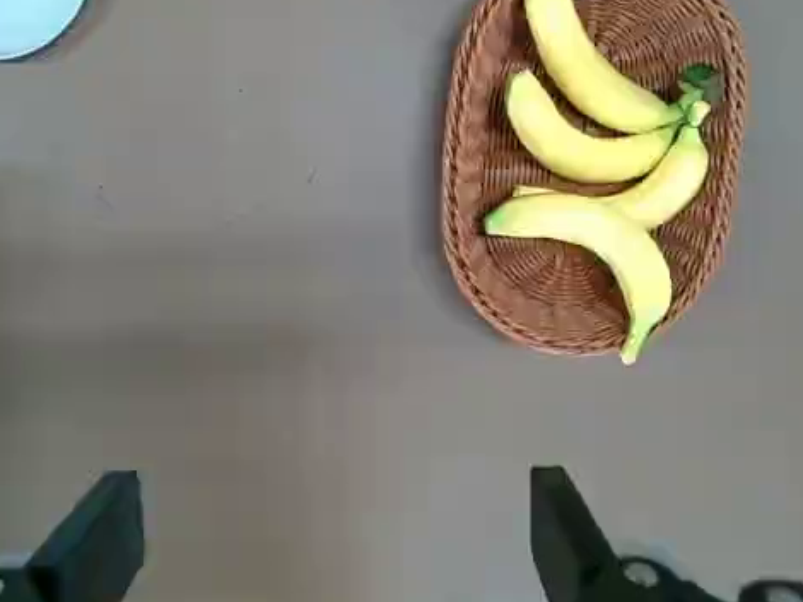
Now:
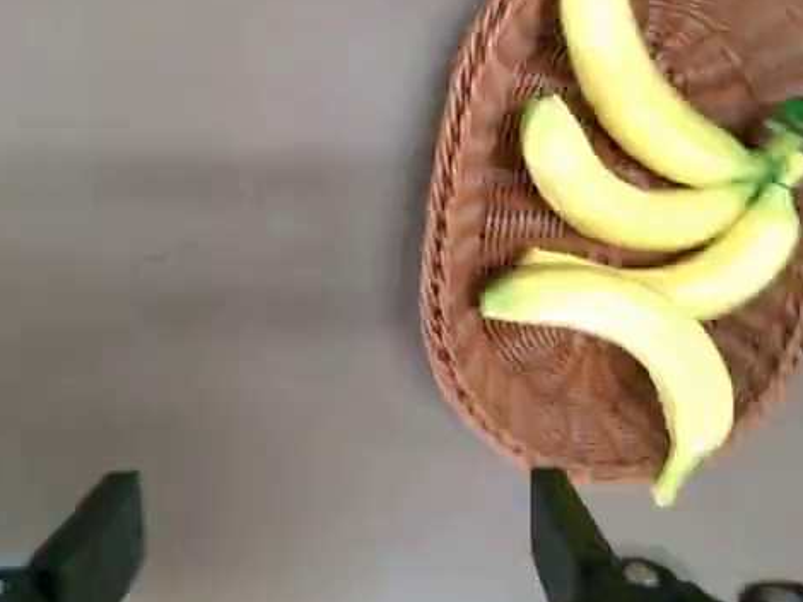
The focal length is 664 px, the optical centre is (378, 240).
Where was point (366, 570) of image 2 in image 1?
[409, 455]
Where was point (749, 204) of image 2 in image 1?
[671, 143]
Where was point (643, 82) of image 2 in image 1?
[588, 59]
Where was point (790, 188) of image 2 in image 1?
[697, 128]
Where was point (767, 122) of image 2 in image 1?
[679, 83]
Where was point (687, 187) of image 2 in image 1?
[628, 134]
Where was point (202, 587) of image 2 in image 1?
[281, 477]
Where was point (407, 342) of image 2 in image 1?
[433, 268]
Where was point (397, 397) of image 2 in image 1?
[426, 313]
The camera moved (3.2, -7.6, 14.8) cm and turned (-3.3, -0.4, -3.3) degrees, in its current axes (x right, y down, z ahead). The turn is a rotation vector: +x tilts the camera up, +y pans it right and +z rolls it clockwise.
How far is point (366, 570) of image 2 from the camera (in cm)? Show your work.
In image 1: (409, 455)
Lens distortion: small
With the camera's turn undone = (409, 455) rotated by (3.3, 0.4, 3.3) degrees = (402, 415)
Shift in y = 415 − 570 = -155 px
Pixels from centre = 415 − 240 = 175 px
Depth = (focal length × move down − pixels from centre × move ahead) ÷ shift = (664 × (-7.6) − 175 × 14.8) ÷ (-155) = (-5046.4 − 2590) ÷ (-155) = -7636.4 ÷ (-155) = 49.3 cm
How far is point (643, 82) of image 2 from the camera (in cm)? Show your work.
In image 1: (588, 59)
Lens distortion: small
With the camera's turn undone = (588, 59) rotated by (3.3, 0.4, 3.3) degrees = (608, 30)
Shift in y = 30 − 82 = -52 px
Pixels from centre = 30 − 240 = -210 px
Depth = (focal length × move down − pixels from centre × move ahead) ÷ shift = (664 × (-7.6) − (-210) × 14.8) ÷ (-52) = (-5046.4 − (-3108)) ÷ (-52) = -1938.4 ÷ (-52) = 37.3 cm
